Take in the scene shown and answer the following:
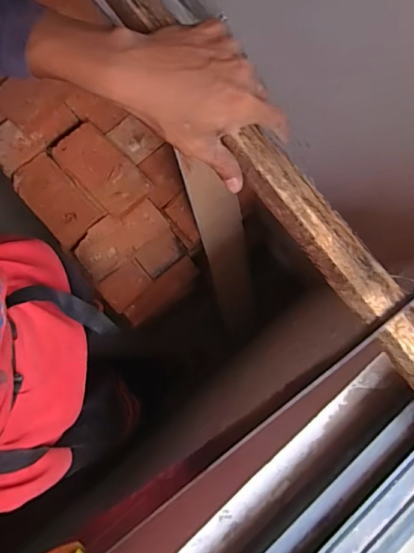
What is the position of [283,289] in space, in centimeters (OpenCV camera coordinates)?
(19.4, 2.8, 121.4)

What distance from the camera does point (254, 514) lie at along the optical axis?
17.27 inches

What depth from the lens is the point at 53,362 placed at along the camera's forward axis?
516mm

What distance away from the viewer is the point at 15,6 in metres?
0.297

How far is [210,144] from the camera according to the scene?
0.343 m

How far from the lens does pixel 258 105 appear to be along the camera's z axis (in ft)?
1.059

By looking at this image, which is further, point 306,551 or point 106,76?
point 306,551

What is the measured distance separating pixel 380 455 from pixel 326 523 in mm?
69

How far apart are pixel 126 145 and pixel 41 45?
0.723 metres

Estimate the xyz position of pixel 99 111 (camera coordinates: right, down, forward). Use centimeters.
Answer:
(-23.3, -35.9, 98.7)

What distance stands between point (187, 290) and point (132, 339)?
0.723 ft

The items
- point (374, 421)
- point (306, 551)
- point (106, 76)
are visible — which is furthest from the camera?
point (374, 421)

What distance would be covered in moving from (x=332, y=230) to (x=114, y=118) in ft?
2.551

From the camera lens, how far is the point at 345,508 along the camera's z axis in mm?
400

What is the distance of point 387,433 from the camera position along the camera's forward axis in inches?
16.37

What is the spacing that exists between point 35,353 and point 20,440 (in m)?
0.081

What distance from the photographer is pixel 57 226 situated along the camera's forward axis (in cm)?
97.1

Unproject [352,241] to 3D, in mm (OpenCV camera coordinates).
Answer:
(105, -26, 342)

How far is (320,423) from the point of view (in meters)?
0.447

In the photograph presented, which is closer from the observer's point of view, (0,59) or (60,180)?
(0,59)

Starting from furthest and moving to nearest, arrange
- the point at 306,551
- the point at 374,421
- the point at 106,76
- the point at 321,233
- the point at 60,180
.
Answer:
the point at 60,180, the point at 374,421, the point at 306,551, the point at 321,233, the point at 106,76

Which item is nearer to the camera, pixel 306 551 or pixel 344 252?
pixel 344 252

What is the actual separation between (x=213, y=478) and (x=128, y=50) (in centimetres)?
37.4
